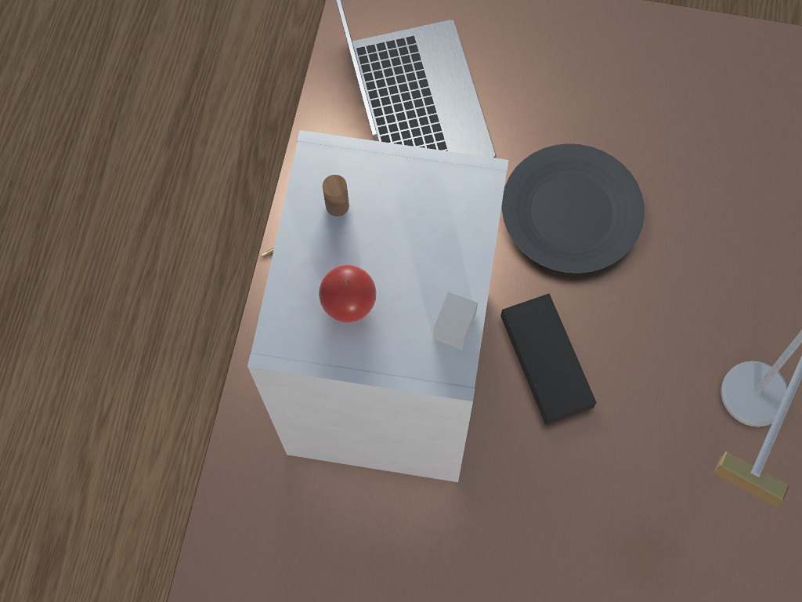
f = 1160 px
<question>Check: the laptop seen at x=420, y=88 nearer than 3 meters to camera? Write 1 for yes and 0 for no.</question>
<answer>1</answer>
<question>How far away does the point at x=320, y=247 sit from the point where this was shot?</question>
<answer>1.50 meters.</answer>
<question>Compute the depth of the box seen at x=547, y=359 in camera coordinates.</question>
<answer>1.91 meters.</answer>
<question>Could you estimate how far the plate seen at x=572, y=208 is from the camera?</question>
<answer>2.04 meters.</answer>
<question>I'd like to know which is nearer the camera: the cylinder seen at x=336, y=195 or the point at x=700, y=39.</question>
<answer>The cylinder seen at x=336, y=195.</answer>
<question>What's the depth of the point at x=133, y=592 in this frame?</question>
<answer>2.58 meters.</answer>
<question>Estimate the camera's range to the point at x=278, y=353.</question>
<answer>1.45 meters.</answer>
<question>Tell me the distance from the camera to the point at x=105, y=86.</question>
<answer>3.03 meters.</answer>
